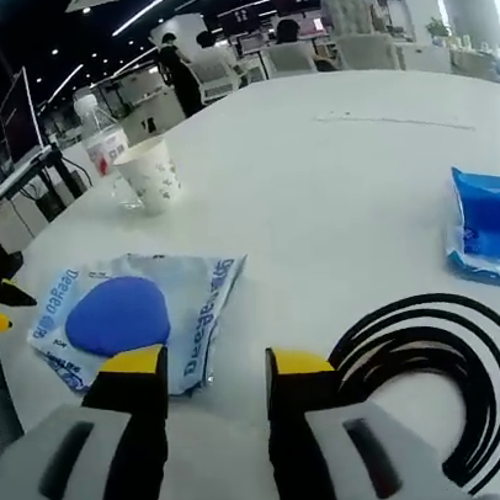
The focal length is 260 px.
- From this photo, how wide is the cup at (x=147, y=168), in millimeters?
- 56 millimeters
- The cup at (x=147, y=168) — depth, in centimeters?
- 28.2 centimeters
